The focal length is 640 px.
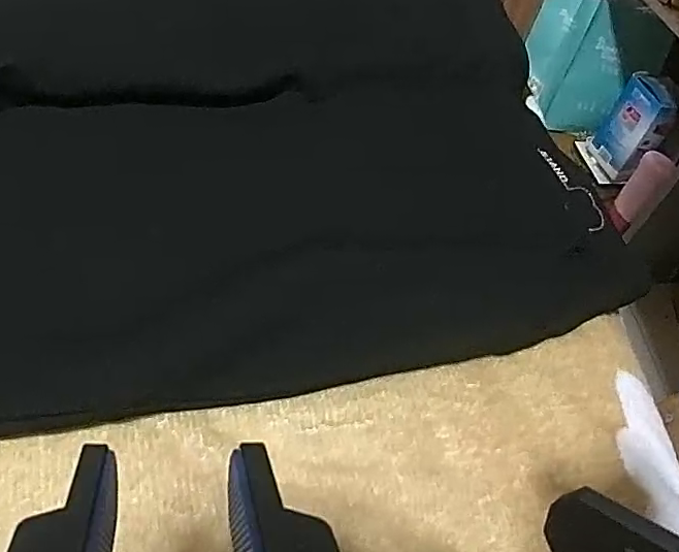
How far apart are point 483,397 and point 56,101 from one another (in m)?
0.28

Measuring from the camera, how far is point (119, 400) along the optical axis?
25.4 cm

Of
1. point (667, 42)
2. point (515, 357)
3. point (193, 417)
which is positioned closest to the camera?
point (193, 417)

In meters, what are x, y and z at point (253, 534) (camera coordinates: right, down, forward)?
(-0.012, 0.039, 0.089)

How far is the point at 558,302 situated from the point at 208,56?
260 millimetres

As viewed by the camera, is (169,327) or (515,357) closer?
(169,327)

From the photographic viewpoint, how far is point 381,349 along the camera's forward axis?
311 mm

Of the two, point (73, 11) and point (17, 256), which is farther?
point (73, 11)

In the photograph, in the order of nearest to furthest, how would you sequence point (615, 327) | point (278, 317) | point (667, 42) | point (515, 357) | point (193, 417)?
1. point (193, 417)
2. point (278, 317)
3. point (515, 357)
4. point (615, 327)
5. point (667, 42)

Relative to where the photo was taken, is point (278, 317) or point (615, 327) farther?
point (615, 327)

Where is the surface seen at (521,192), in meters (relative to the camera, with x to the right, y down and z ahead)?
(0.123, -0.055, 0.410)

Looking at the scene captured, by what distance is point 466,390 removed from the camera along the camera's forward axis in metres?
0.32

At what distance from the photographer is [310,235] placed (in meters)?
0.33

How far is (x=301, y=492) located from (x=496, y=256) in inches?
7.32

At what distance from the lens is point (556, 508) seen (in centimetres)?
11.9

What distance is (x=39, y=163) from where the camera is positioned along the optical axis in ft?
1.00

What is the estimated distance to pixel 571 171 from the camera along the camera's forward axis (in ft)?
1.45

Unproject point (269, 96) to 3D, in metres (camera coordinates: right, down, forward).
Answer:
(-0.040, -0.110, 0.379)

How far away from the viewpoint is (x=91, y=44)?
0.34 metres

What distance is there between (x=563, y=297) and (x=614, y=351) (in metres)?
0.05

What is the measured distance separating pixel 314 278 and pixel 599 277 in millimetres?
205

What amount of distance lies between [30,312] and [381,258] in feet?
0.59

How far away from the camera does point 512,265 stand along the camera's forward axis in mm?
373
